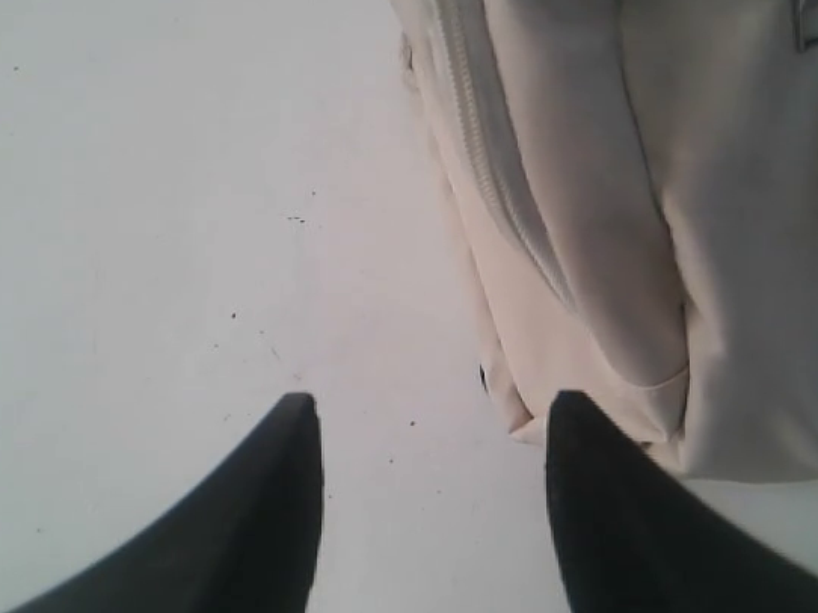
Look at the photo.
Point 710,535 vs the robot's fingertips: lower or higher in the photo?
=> lower
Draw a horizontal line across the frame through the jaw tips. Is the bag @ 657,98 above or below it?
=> above
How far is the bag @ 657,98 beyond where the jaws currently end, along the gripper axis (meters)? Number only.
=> 0.101
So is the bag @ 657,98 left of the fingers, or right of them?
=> right
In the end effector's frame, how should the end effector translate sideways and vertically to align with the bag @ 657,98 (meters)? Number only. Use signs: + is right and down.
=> 0.062, -0.039
